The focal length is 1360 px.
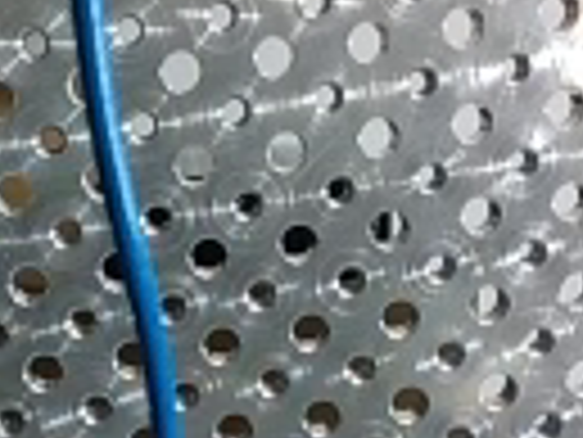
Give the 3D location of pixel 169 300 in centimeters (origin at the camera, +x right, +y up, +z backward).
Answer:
(-2.7, -1.8, -30.1)

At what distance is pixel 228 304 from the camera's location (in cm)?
29.9

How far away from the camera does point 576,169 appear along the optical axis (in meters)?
0.303

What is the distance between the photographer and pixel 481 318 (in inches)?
12.09

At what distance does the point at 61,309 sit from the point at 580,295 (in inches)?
4.57

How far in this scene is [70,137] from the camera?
11.47 inches

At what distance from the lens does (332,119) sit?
0.296 metres

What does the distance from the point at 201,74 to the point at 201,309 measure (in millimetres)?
50

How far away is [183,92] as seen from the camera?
292 millimetres

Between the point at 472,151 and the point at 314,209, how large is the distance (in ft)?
0.118

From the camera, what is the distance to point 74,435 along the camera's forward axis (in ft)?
0.979

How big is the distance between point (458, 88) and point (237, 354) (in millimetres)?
74

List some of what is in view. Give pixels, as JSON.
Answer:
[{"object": "thin blue cable", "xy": [124, 232]}]

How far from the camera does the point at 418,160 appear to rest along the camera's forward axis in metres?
0.300

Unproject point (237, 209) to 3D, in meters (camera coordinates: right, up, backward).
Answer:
(-0.012, 0.002, -0.298)
